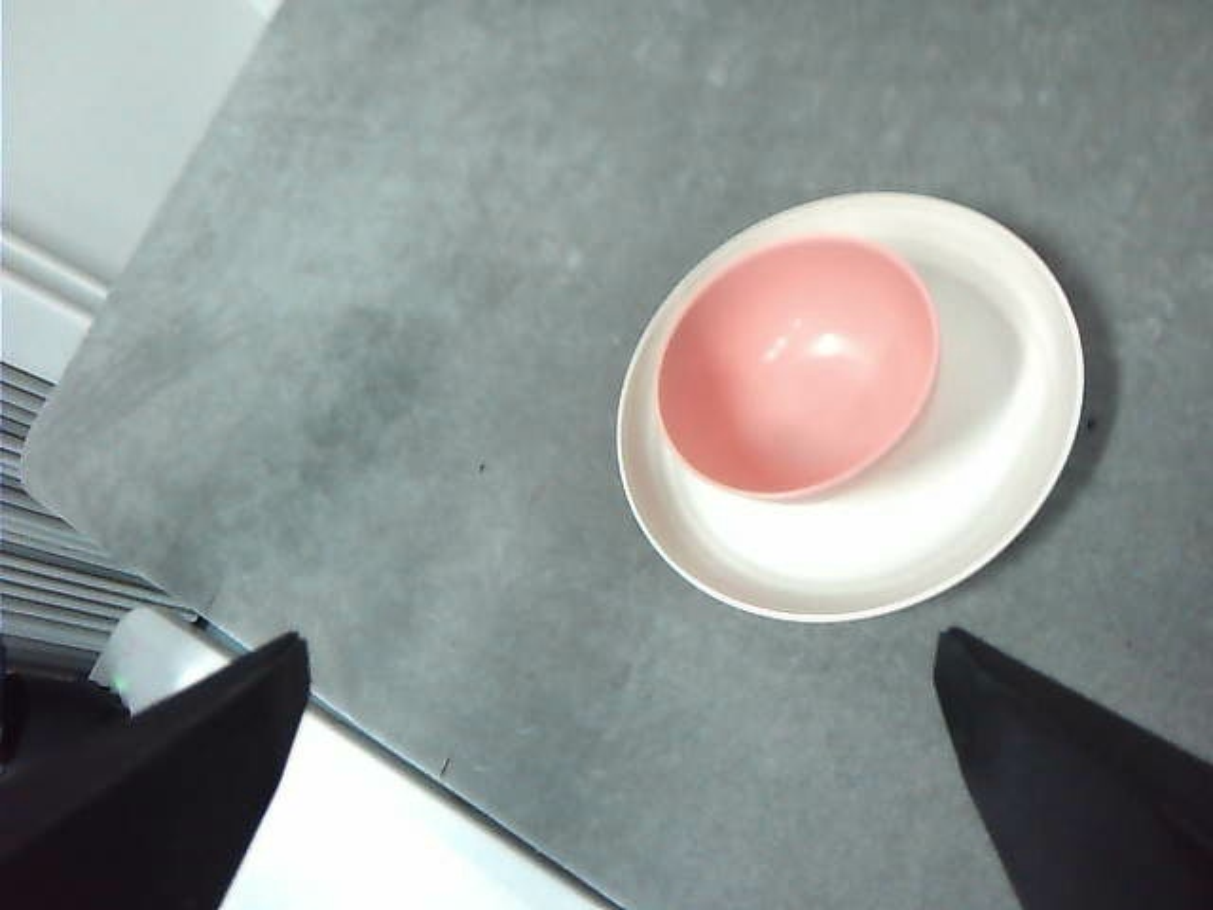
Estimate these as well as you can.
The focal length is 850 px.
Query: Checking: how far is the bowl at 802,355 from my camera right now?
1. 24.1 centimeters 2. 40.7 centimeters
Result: 2
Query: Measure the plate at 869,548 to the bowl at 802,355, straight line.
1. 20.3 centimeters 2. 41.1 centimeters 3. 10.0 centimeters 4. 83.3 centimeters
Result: 3
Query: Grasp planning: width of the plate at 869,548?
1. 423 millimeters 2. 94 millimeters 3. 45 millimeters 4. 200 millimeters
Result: 4
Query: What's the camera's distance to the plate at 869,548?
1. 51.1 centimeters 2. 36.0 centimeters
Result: 2
